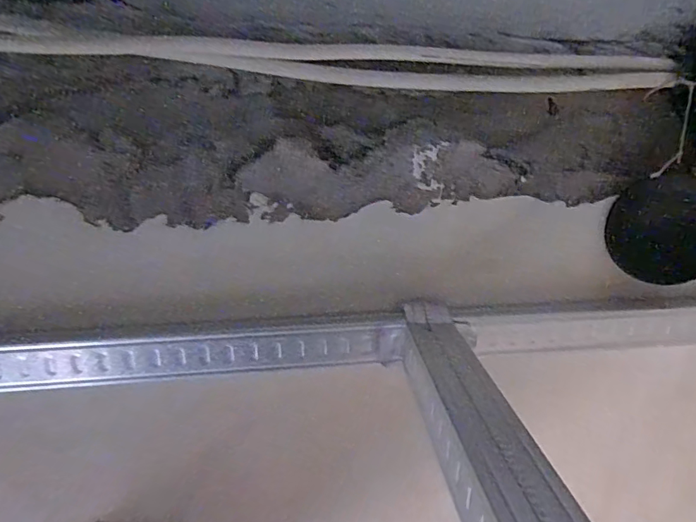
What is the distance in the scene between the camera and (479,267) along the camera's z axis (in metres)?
0.351

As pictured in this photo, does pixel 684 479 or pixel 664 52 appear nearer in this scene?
pixel 664 52

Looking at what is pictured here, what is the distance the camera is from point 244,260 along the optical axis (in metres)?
0.335

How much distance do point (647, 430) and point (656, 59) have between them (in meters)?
0.309

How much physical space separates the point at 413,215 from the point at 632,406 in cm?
26.4

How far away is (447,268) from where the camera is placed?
1.146ft

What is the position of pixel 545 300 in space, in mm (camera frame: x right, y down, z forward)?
(149, 30, 355)

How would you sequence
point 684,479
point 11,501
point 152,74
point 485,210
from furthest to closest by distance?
point 11,501 > point 684,479 > point 485,210 > point 152,74

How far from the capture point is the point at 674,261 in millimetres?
340

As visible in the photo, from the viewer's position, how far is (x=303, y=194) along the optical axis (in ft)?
1.085

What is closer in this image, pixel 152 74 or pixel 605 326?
pixel 152 74

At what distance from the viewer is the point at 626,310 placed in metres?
0.354

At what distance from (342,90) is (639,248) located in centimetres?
24.6

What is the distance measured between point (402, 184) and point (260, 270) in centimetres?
11.4

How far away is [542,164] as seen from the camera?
0.341 m

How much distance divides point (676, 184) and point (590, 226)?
6.6cm

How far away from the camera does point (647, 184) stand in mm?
340

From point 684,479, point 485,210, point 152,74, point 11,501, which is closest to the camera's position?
point 152,74

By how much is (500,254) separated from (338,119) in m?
0.151

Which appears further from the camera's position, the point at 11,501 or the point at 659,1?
the point at 11,501

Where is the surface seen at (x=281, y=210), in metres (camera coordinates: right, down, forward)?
(-0.044, -0.034, 0.331)

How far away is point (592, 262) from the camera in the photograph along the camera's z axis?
1.156 feet

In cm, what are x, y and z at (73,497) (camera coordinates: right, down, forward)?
(-32.8, 28.5, 61.4)
